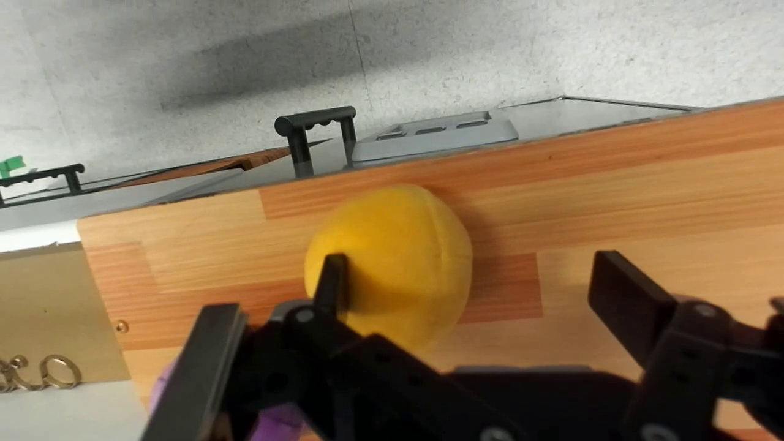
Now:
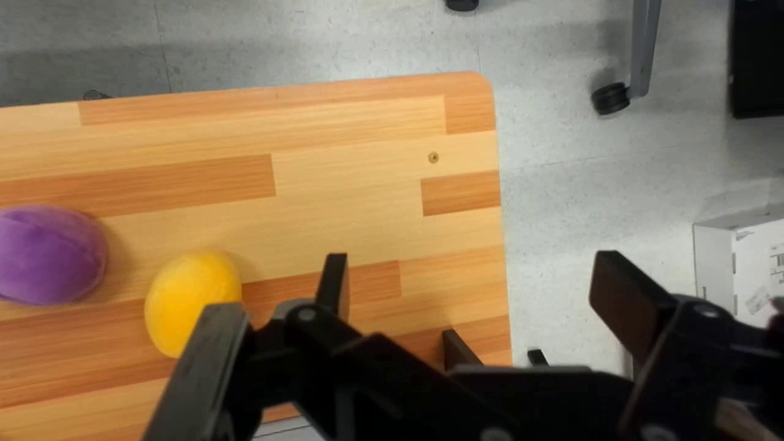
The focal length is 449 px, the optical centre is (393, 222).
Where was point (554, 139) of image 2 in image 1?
out of view
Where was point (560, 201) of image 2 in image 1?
out of view
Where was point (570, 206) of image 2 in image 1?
out of view
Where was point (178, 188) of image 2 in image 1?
hidden
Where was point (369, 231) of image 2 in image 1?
hidden
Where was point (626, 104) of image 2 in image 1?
out of view
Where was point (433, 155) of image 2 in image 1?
out of view
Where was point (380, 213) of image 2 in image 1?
hidden
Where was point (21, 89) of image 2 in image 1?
[230, 79]
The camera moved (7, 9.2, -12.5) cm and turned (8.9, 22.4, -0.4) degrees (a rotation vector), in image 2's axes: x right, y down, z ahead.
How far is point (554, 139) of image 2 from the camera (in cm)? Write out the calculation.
Match in image 1: out of view, so can't triangulate
Depth: about 104.5 cm
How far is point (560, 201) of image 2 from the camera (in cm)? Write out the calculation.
Match in image 1: out of view, so can't triangulate
Depth: about 107.1 cm
